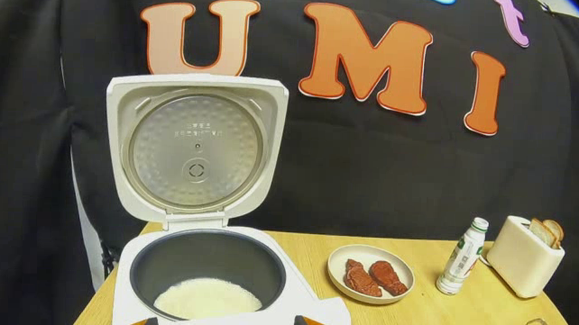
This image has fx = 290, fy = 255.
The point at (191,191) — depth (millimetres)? roughly 401 mm
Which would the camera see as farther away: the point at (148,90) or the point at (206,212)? the point at (206,212)
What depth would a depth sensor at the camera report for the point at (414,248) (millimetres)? roughly 740 mm
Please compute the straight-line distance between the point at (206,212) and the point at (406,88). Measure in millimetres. roughly 641 mm
